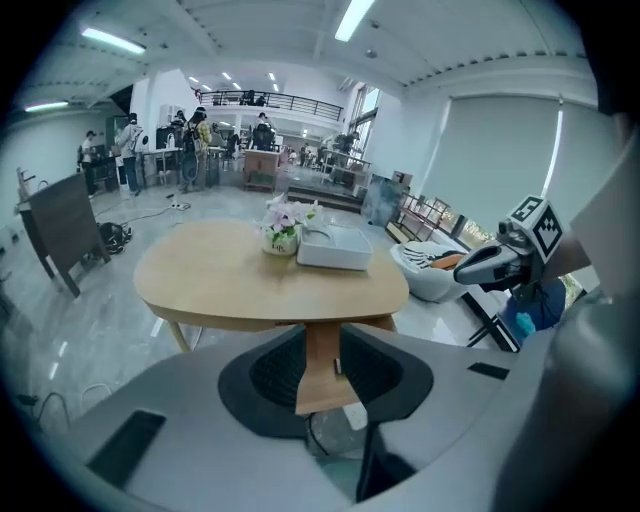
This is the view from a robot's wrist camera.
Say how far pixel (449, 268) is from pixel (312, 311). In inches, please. 54.5
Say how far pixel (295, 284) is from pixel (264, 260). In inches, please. 5.7
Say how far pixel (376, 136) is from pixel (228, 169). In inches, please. 151.8
